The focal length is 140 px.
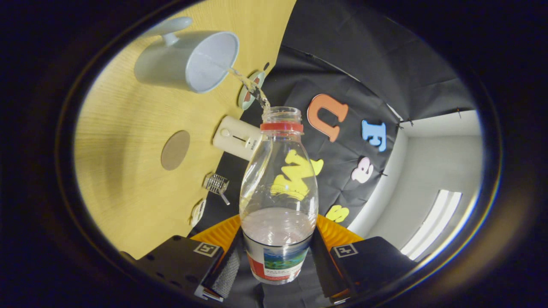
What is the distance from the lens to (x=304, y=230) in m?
0.09

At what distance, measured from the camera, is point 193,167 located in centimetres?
39.0

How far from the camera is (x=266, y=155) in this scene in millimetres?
95

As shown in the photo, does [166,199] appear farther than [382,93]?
No

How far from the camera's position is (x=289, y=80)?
757 mm

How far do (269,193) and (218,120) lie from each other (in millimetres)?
430

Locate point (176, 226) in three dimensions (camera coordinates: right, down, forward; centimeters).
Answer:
(-37.6, 28.5, 35.6)

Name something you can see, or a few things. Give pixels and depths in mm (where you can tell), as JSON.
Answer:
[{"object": "cup", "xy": [188, 60]}, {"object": "coaster", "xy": [175, 150], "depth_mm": 236}]

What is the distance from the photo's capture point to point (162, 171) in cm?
21.3

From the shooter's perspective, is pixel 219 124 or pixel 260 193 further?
pixel 219 124

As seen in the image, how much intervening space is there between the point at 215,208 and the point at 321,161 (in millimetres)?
828

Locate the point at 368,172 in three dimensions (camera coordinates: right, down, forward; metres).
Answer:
(0.837, 0.135, 1.097)

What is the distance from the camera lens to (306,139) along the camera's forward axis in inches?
34.65

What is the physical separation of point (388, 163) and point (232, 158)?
154.3cm

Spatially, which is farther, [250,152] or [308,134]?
[308,134]

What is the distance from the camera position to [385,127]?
40.36 inches

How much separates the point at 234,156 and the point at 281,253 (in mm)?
757

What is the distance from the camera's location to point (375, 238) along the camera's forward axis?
6.5 cm
